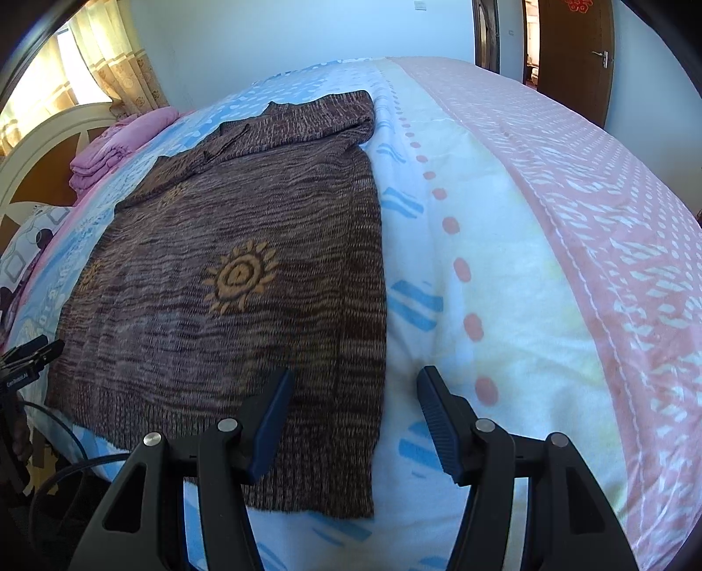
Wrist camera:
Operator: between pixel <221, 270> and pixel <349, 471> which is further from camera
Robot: I think pixel <221, 270>.
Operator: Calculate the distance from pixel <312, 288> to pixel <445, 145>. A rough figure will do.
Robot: They're about 20 cm apart.
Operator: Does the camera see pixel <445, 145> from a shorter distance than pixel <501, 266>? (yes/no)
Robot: No.
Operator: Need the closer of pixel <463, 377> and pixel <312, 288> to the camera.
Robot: Pixel <463, 377> is the nearer one.
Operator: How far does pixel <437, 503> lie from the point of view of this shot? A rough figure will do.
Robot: Somewhere near 9 cm.
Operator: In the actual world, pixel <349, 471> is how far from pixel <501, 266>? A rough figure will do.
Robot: Close to 13 cm.
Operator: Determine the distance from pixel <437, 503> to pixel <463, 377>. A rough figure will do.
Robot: approx 6 cm
